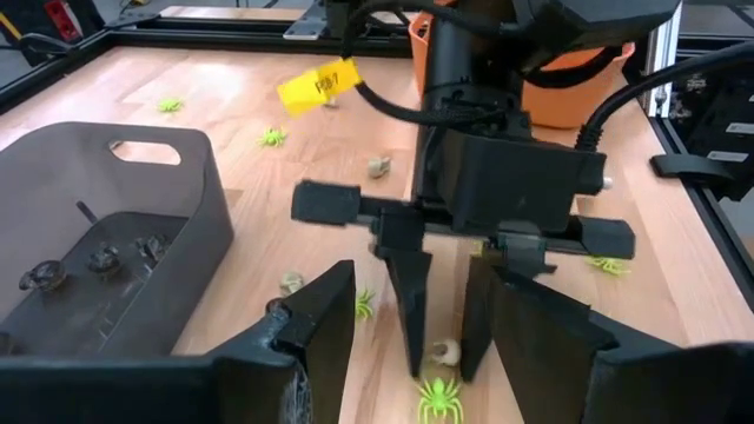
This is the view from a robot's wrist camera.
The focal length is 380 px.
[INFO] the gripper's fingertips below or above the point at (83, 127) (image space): below
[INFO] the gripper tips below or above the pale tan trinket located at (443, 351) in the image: above
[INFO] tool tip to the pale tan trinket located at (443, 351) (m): 0.131
